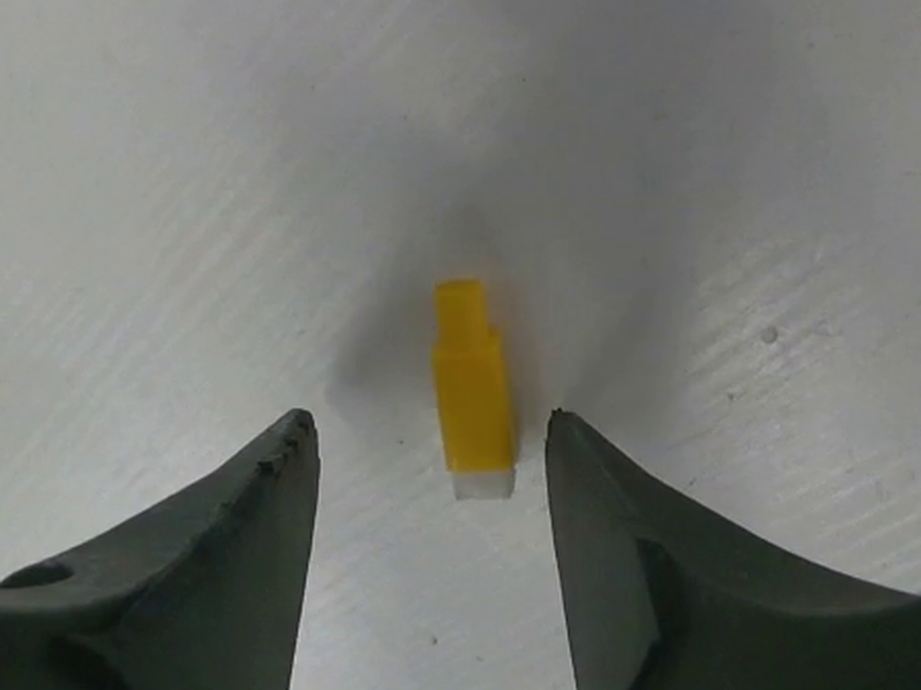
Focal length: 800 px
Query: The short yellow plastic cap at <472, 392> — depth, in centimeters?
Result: Roughly 14.4 centimeters from the viewpoint.
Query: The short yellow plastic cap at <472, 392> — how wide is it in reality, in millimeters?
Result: That'd be about 13 millimeters.
